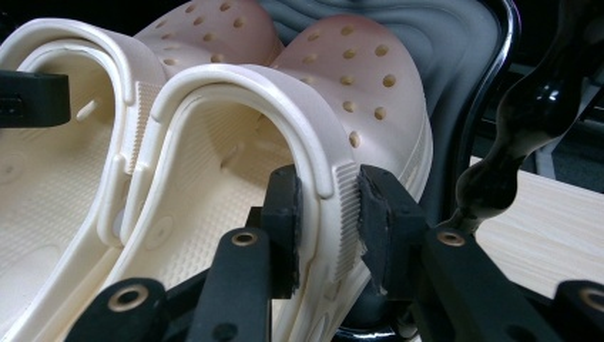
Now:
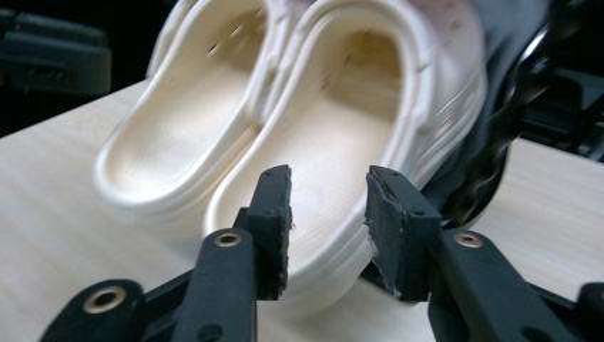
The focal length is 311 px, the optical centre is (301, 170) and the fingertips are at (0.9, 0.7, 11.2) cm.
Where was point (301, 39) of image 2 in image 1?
[159, 131]
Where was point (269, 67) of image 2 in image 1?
[121, 170]
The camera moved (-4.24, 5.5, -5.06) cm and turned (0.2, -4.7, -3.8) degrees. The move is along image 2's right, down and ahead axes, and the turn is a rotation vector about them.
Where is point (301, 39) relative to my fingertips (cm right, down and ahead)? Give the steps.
Match in image 1: (159, 131)
Lens distortion: small
With the camera's turn undone = (159, 131) rotated by (-0.2, 4.7, 3.8) degrees = (192, 125)
Parallax in x = 192 − 301 = -109 px
Pixels from centre = 192 − 301 = -109 px
Depth = (focal length × move right − pixels from centre × move ahead) / parallax = (311 × (-4.24) − (-109) × (-5.06)) / (-109) = (-1318.64 − 551.54) / (-109) = -1870.18 / (-109) = 17.2 cm
Right of the camera = (x − centre x) × depth / focal length = (301 − 301) × 17.2 / 311 = 0.0 cm
Down from the camera = (y − centre y) × depth / focal length = (39 − 170) × 17.2 / 311 = -7.2 cm
Offset = (right, down, depth) − fingertips = (0.0, -7.2, 17.2) − (0.9, 0.7, 11.2) = (-0.9, -7.9, 6.0) cm
Between the fingers? no
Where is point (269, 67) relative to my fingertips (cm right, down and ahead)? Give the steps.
Match in image 1: (121, 170)
Lens distortion: small
With the camera's turn undone = (121, 170) rotated by (-0.2, 4.7, 3.8) degrees = (154, 160)
Parallax in x = 154 − 269 = -115 px
Pixels from centre = 154 − 301 = -147 px
Depth = (focal length × move right − pixels from centre × move ahead) / parallax = (311 × (-4.24) − (-147) × (-5.06)) / (-115) = (-1318.64 − 743.82) / (-115) = -2062.46 / (-115) = 17.9 cm
Right of the camera = (x − centre x) × depth / focal length = (269 − 301) × 17.9 / 311 = -1.8 cm
Down from the camera = (y − centre y) × depth / focal length = (67 − 170) × 17.9 / 311 = -5.9 cm
Offset = (right, down, depth) − fingertips = (-1.8, -5.9, 17.9) − (0.9, 0.7, 11.2) = (-2.7, -6.6, 6.7) cm
Between the fingers? no
